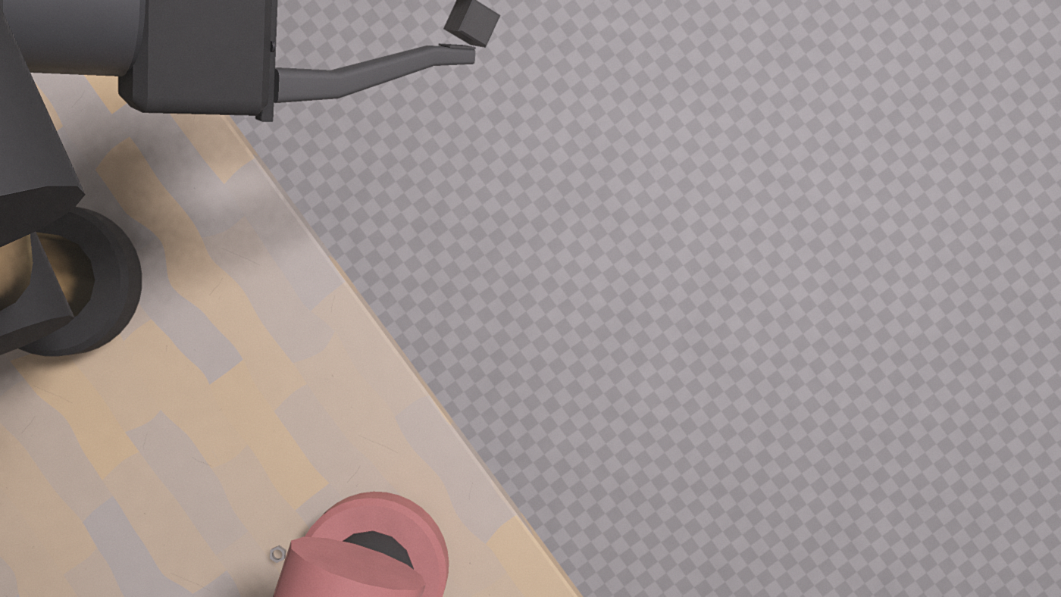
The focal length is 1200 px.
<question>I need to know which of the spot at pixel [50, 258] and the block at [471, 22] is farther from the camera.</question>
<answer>The spot at pixel [50, 258]</answer>
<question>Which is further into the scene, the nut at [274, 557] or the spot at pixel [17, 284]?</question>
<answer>The nut at [274, 557]</answer>
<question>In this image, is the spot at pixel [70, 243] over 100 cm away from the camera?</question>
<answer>No</answer>
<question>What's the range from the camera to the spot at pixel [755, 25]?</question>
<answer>162.9 cm</answer>
